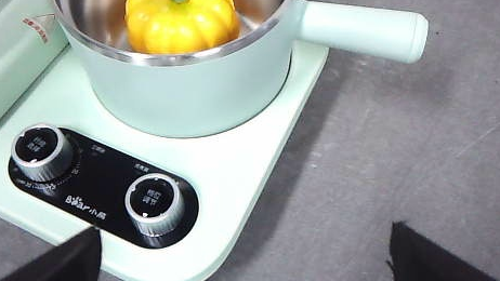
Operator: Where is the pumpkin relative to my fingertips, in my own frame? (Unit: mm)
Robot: left 44mm, then up 24mm, then forward 233mm
